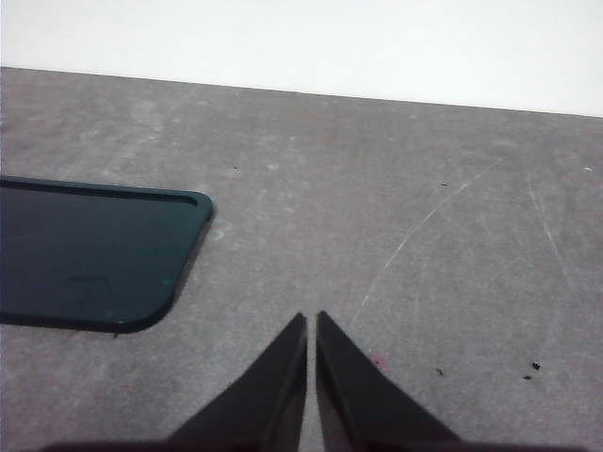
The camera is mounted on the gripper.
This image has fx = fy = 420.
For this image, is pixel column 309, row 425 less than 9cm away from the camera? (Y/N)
N.
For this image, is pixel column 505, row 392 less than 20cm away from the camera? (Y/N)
N.
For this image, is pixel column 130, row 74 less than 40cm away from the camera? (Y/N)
N.
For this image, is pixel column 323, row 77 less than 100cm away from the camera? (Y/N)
Y.
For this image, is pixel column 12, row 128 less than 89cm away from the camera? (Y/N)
Y.
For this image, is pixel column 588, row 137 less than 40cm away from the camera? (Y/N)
N.
